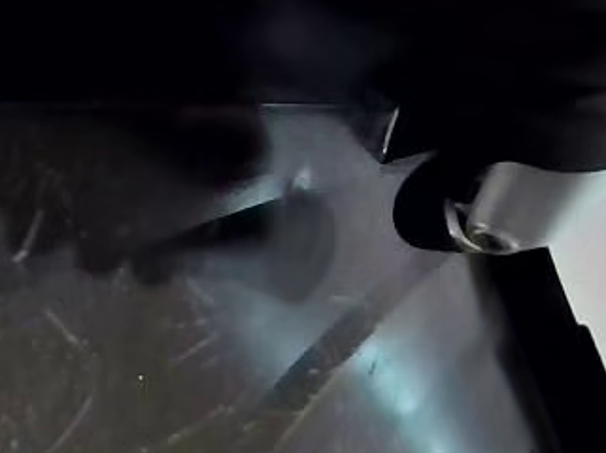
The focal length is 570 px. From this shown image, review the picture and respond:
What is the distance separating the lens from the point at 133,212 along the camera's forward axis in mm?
99

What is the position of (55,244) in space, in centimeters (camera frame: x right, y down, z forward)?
(-4.1, 0.3, 9.0)

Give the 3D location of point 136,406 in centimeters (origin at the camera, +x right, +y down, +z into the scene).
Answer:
(-2.8, 3.0, 9.2)

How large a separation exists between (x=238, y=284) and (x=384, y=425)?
1.81 inches

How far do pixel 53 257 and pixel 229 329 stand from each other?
3.6cm

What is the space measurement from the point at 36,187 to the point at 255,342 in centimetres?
5.0

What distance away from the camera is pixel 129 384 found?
9.3cm

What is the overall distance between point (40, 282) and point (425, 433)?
0.305 feet

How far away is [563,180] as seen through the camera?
0.370 feet

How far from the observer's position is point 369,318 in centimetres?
13.5

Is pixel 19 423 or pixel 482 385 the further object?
pixel 482 385

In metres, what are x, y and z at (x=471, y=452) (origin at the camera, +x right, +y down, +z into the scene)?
(0.039, 0.054, 0.147)

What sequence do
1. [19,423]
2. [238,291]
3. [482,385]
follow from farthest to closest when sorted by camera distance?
[482,385] > [238,291] > [19,423]

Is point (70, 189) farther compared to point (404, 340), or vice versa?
point (404, 340)

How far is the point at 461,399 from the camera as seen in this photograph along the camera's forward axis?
15.1 centimetres

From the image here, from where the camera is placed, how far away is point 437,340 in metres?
0.15

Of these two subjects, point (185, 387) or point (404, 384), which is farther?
point (404, 384)

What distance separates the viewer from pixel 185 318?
10.3 cm

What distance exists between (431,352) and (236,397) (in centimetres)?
6.0

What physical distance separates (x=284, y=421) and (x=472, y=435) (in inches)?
2.44

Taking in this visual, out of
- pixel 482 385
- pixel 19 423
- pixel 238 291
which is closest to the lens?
pixel 19 423

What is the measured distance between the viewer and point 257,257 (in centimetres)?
11.6

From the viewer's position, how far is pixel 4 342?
82 millimetres
